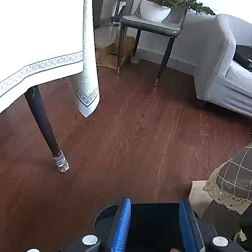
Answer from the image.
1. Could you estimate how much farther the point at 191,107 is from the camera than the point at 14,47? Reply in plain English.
Around 96.9cm, I think.
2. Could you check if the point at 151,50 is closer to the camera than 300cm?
yes
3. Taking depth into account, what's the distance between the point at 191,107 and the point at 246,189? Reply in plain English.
Around 99.6cm.
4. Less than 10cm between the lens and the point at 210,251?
yes
